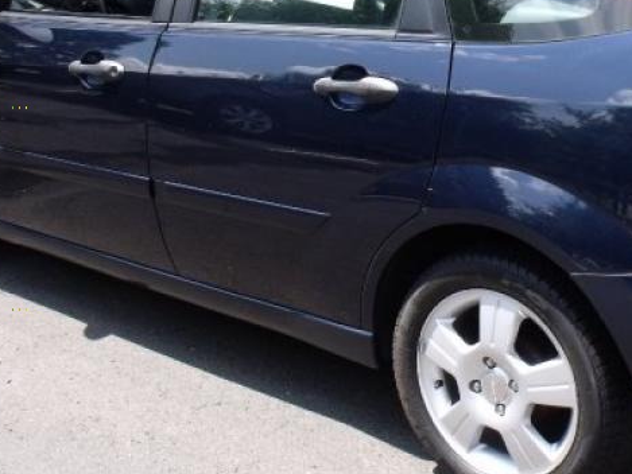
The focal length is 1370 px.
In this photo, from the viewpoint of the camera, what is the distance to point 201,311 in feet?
16.5

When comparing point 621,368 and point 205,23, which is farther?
point 205,23

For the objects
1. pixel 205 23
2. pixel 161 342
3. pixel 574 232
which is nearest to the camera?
pixel 574 232

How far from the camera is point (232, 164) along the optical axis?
3917 millimetres

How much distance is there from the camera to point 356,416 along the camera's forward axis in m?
4.16

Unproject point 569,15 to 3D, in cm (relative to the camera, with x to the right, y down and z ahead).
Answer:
(61, -53, 323)

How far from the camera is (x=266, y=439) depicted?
403 cm

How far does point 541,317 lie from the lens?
331cm

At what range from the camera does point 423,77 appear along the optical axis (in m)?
3.43

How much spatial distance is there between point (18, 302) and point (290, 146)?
71.3 inches

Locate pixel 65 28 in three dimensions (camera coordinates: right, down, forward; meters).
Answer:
(-0.80, -0.67, 4.47)

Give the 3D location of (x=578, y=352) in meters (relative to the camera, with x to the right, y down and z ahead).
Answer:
(0.62, 0.27, 3.25)

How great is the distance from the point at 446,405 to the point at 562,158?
0.82 metres

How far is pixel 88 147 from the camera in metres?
4.39

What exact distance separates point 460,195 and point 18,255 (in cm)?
280

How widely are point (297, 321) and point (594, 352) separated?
1.02 m

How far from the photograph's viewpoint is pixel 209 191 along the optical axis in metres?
4.02

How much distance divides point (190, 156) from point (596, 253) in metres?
1.39

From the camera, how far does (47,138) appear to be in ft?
14.9

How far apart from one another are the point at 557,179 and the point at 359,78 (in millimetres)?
650

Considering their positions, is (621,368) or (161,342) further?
(161,342)

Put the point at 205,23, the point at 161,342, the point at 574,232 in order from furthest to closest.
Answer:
the point at 161,342 > the point at 205,23 > the point at 574,232

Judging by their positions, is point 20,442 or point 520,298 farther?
point 20,442
